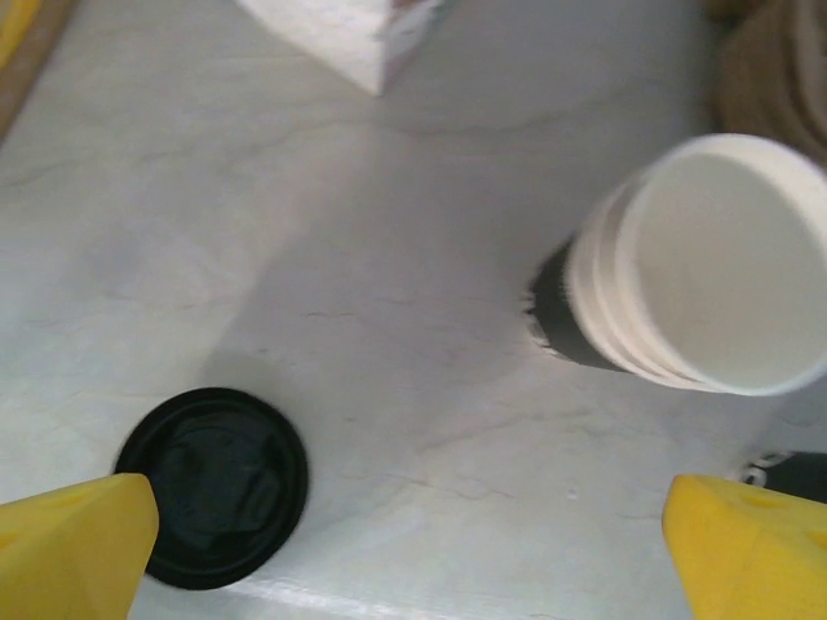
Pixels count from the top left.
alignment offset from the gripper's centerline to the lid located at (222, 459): Left by 3.7 inches; down by 4.3 inches
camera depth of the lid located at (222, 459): 10.3 inches
